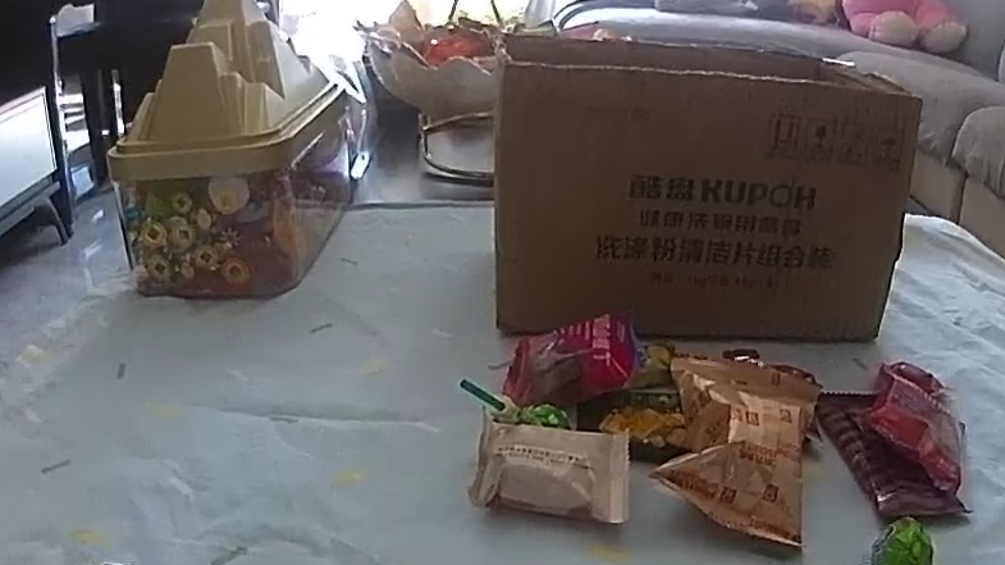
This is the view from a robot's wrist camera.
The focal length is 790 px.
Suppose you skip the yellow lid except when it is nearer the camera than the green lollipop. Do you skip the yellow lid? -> yes
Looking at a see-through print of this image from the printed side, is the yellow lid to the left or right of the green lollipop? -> left
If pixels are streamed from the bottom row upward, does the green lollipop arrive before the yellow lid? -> yes
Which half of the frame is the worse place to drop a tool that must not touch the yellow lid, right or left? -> left
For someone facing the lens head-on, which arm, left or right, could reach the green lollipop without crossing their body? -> left
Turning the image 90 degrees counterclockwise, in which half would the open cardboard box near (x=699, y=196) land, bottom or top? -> top
